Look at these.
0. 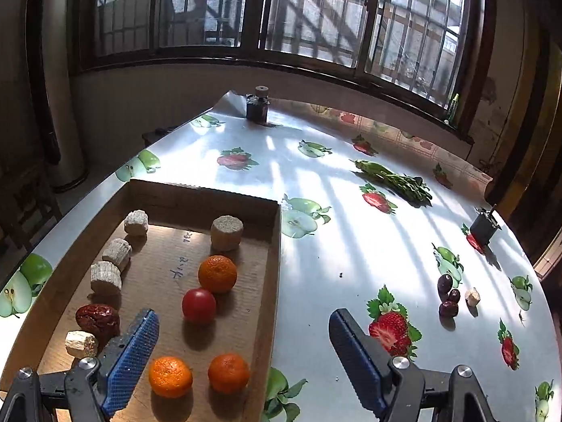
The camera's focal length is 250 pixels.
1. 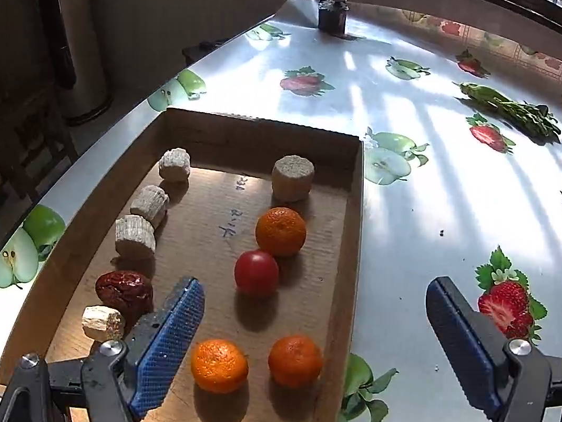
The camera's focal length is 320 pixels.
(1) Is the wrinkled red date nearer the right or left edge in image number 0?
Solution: left
